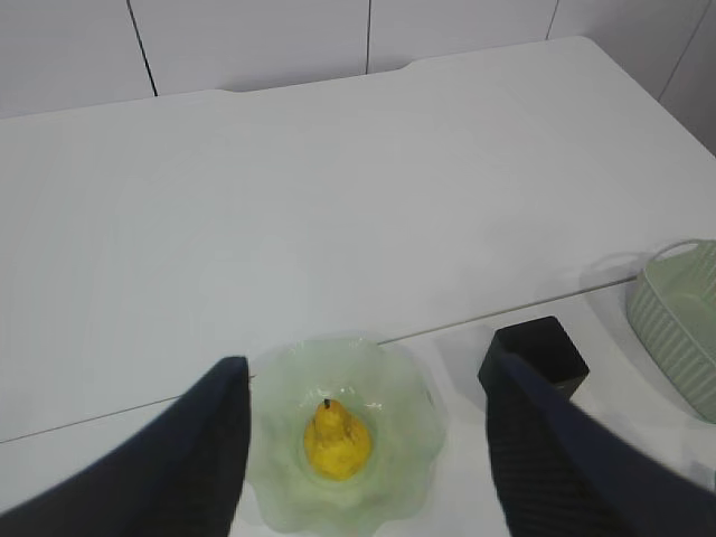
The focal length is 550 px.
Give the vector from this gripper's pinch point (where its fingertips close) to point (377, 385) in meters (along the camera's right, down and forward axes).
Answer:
(0.020, 0.126, 0.520)

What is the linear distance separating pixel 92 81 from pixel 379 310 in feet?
2.133

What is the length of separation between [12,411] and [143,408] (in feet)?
0.482

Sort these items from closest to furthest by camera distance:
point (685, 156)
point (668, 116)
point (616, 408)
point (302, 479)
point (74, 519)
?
point (74, 519) < point (302, 479) < point (616, 408) < point (685, 156) < point (668, 116)

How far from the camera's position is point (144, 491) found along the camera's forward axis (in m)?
0.070

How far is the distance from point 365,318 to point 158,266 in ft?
0.981

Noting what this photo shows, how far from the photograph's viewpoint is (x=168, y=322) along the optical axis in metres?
0.714

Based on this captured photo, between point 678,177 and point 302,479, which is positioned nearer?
point 302,479

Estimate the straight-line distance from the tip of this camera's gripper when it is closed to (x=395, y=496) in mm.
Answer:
503

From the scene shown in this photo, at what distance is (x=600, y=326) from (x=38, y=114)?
972mm

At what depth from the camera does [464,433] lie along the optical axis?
63.2cm

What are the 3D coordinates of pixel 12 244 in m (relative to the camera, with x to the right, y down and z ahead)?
(-0.490, -0.007, 0.787)

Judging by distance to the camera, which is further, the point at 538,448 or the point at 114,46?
the point at 114,46

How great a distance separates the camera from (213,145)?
93.6cm

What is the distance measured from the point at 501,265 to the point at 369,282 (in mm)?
194

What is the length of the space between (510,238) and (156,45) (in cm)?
66.8

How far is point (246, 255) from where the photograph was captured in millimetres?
788

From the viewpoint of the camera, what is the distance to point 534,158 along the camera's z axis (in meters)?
0.944

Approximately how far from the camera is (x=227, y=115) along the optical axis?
98.9 centimetres

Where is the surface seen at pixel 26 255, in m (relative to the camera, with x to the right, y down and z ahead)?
(-0.464, 0.008, 0.775)

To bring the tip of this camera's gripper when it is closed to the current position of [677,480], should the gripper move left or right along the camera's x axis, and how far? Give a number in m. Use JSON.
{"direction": "right", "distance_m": 0.040}

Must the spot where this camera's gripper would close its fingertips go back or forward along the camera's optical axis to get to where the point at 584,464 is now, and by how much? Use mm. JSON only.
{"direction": "back", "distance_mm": 43}

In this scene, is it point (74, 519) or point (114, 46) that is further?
point (114, 46)

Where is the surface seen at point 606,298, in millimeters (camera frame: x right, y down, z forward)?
(341, 67, 760)

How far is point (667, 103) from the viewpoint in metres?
1.478

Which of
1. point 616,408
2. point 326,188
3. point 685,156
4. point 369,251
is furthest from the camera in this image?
point 685,156

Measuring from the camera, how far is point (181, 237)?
80.5cm
